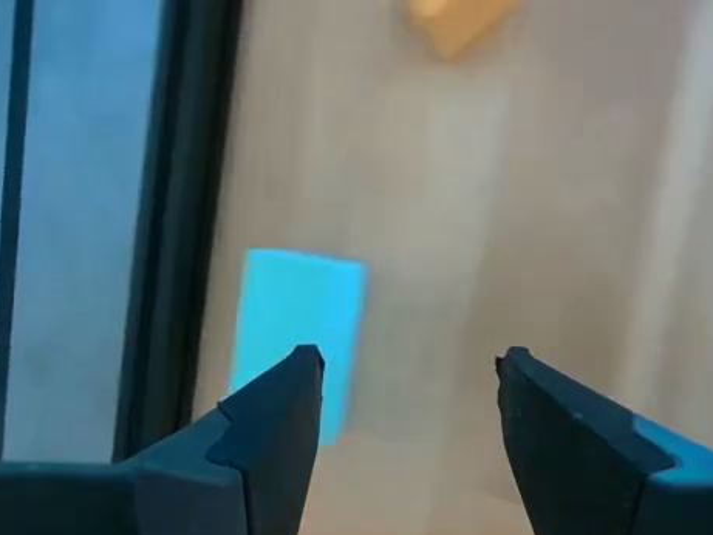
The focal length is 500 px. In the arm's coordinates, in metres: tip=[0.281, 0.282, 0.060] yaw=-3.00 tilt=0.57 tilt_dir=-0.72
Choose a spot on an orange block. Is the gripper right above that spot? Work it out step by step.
Orange block: pixel (461, 23)
Going straight down, the gripper lands at: (466, 354)
Error right in the image ≈ 0.003 m
Error up in the image ≈ 0.105 m
Image right, in the arm's axes = (cos(yaw), sin(yaw)) = (cos(-3.00), sin(-3.00)) = (-0.990, -0.141)
Image up, in the arm's axes = (-sin(yaw), cos(yaw)) = (0.141, -0.990)
Move = error right * image right + error up * image up = 0.003 * (-0.990, -0.141) + 0.105 * (0.141, -0.990) = (0.012, -0.104) m
Target = tip + move = (0.281, 0.282) + (0.012, -0.104) = (0.293, 0.178) m
Distance to move = sqrt(0.012^2 + (-0.104)^2) = 0.105 m
Lined up (within 0.02 m)? 0.105 >= 0.02, so no
